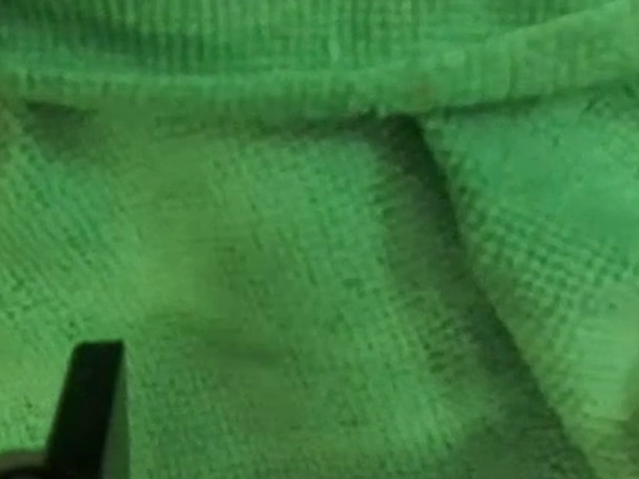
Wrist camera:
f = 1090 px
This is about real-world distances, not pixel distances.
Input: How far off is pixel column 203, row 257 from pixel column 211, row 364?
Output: 2.1cm
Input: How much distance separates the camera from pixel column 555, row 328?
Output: 16.8cm
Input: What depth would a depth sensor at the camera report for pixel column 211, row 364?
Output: 18.4cm
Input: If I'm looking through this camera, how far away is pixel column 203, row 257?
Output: 17.4cm
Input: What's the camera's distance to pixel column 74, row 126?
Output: 16.8cm
